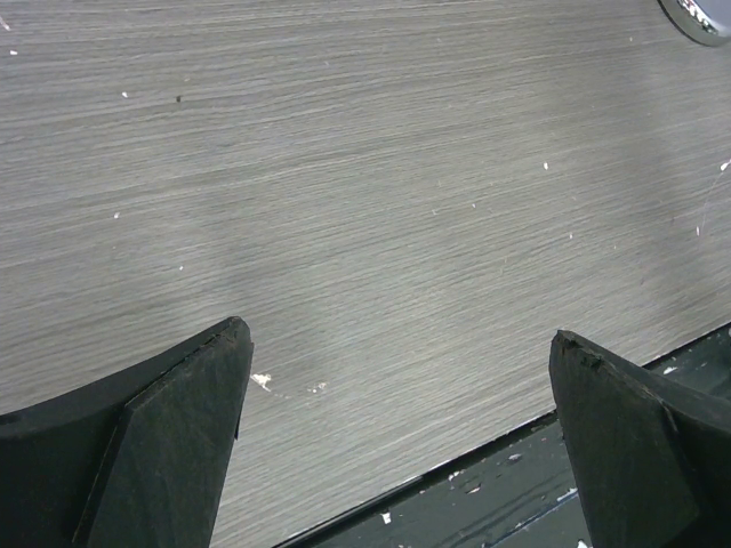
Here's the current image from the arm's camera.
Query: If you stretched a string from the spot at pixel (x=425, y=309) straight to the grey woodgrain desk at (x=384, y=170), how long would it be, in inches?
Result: 4.1 inches.
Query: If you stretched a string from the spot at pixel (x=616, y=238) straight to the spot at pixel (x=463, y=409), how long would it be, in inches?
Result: 8.2 inches.
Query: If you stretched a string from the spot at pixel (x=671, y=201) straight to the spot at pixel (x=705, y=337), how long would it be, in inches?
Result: 5.4 inches.
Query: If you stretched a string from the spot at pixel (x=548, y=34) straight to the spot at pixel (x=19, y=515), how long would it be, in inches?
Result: 18.5 inches.
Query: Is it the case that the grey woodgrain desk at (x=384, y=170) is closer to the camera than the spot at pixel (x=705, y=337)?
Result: Yep.
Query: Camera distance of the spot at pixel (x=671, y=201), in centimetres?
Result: 44.5 centimetres.
